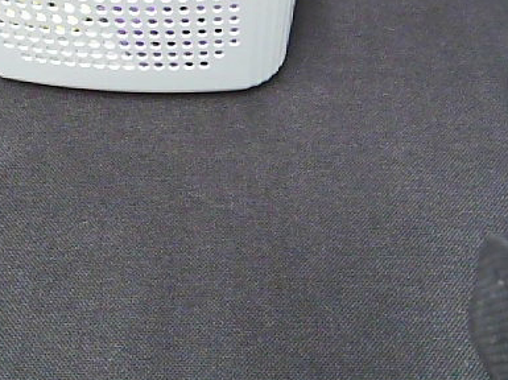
You're trying to reach the grey basket seen at (x=123, y=24). Move left or right? Should be left.
How far must the jaws travel forward to reach the level of the grey basket seen at (x=123, y=24)? 29.1 cm or so.
